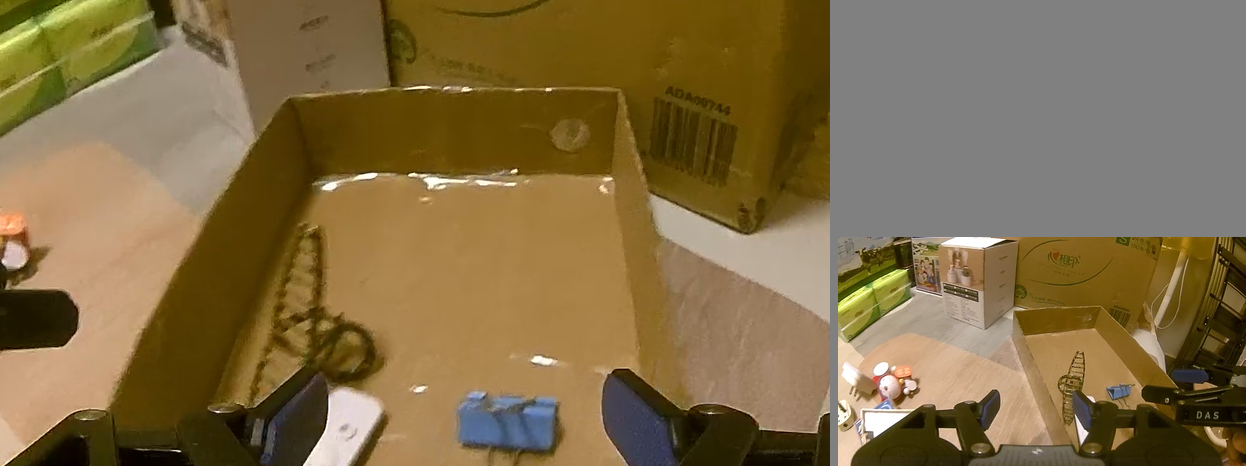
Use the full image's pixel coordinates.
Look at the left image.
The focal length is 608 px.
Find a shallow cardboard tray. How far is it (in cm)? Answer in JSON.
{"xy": [631, 161], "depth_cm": 30.4}
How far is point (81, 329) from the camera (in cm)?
31.2
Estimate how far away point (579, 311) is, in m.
0.306
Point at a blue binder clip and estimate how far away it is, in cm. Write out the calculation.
Location: (509, 424)
Endpoints: (458, 419), (557, 426)
Span in pixels = √((557 − 458)² + (426 − 419)²) = 99 px
Real span ≈ 4.2 cm
Depth = focal length × real span / span in pixels = 608 × 4.2 / 99 = 25.8 cm
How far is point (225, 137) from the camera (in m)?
0.467
